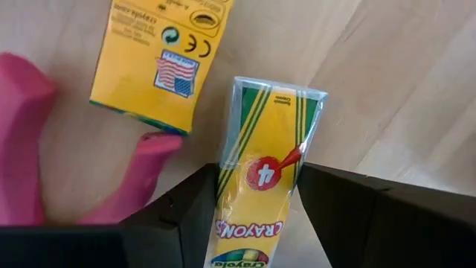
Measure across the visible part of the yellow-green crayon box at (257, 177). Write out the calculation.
True span ≈ 3.1 cm
Opposite edges: (219, 171), (295, 184)
Apparent span = √((295 - 219)² + (184 - 171)²) = 77 px
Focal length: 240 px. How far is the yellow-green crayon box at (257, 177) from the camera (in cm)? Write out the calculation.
Depth = focal length × true span / apparent span = 240 × 3.1 / 77 = 9.7 cm
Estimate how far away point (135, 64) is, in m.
0.076
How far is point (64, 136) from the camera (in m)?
0.097
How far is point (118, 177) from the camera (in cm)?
10.6
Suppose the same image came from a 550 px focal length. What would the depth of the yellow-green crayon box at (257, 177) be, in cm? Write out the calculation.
Depth = focal length × true span / apparent span = 550 × 3.1 / 77 = 22.1 cm
